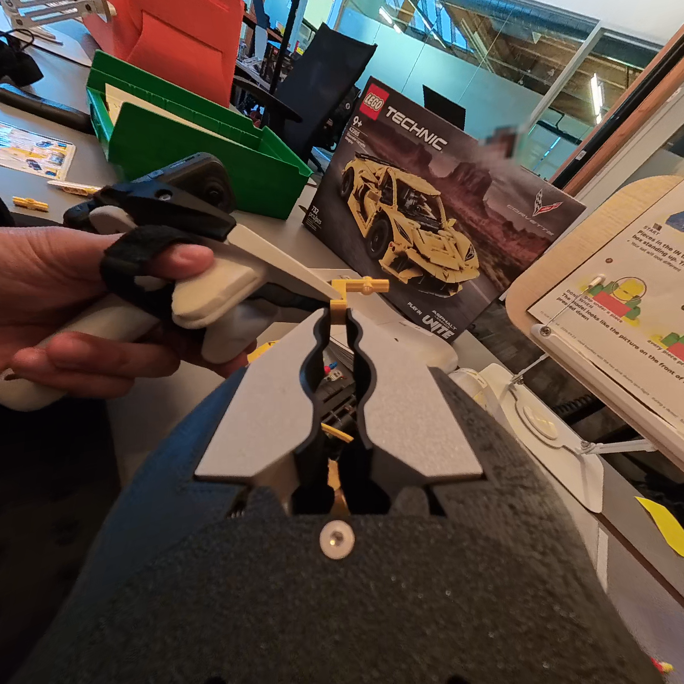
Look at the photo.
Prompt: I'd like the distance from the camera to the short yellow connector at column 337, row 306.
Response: Close to 14.0 centimetres.

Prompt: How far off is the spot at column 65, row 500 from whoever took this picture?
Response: Somewhere near 14.2 centimetres.

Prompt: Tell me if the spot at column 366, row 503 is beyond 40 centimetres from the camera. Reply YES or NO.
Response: NO

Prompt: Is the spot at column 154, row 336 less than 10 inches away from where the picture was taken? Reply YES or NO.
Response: YES

